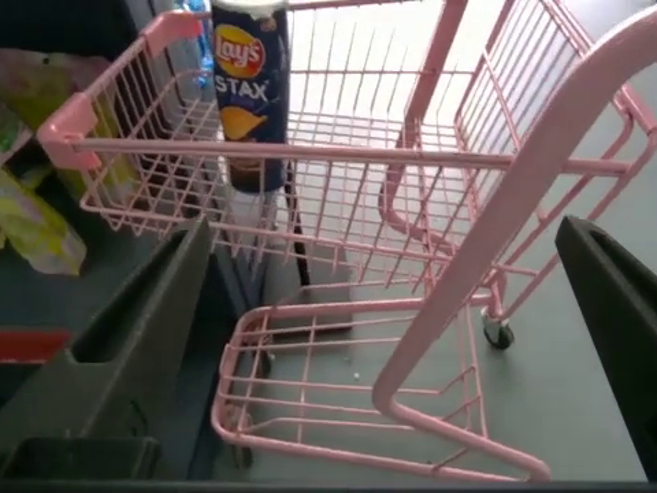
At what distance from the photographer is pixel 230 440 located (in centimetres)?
75.7

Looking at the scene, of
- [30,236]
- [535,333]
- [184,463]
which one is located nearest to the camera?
[30,236]

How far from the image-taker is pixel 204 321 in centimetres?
92.2

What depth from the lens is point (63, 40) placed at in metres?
0.530

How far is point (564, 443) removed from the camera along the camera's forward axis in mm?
902

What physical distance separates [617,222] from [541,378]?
0.674 meters

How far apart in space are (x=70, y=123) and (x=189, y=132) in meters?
0.232

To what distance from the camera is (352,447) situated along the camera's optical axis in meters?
0.907

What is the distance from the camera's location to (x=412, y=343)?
1.428 feet

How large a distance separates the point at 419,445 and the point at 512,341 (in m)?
0.338

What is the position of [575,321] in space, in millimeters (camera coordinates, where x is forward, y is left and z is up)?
(1068, -606, -183)

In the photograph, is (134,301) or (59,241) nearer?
(134,301)

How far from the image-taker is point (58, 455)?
65 millimetres

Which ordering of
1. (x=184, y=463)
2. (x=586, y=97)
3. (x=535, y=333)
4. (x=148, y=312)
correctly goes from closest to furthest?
(x=148, y=312), (x=586, y=97), (x=184, y=463), (x=535, y=333)

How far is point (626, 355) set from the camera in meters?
0.090

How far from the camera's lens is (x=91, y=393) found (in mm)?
74

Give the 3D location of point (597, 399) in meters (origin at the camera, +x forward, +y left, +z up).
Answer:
(0.952, -0.590, -0.335)

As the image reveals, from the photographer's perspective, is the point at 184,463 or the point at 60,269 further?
the point at 184,463

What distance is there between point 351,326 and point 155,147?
2.696ft

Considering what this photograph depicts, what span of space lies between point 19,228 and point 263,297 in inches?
28.14

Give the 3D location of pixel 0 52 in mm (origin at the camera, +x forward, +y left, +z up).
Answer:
(524, 372, 221)

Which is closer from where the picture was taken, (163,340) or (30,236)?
(163,340)

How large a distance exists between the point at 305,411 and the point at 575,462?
557 millimetres
